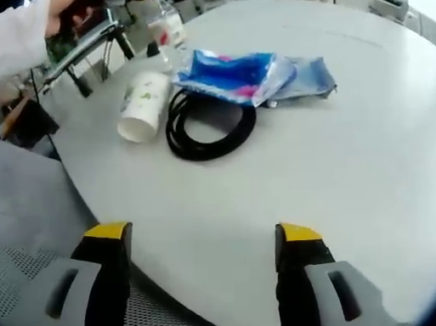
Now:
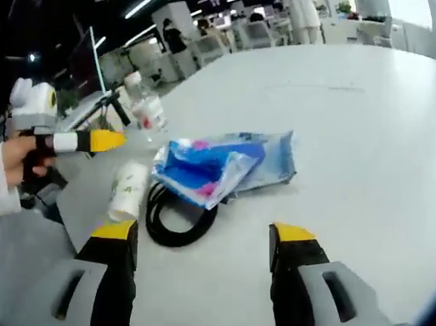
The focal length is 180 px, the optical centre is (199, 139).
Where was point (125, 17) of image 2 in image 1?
out of view
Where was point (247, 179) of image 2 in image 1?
[284, 89]
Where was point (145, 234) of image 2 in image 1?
[164, 151]
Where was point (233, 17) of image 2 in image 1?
out of view
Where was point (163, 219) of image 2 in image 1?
[188, 130]
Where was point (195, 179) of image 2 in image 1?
[229, 82]
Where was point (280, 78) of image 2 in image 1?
[297, 21]
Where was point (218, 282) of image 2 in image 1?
[267, 199]
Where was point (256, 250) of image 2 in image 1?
[304, 161]
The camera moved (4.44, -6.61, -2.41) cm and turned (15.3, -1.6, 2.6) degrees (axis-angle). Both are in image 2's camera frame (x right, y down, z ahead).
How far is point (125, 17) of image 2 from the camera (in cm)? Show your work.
Same point in image 1: out of view, so can't triangulate
Depth by eye ≈ 366.4 cm
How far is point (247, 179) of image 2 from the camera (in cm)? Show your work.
Same point in image 1: (284, 89)
Lens distortion: too large to triangulate
Depth by eye ≈ 23.7 cm
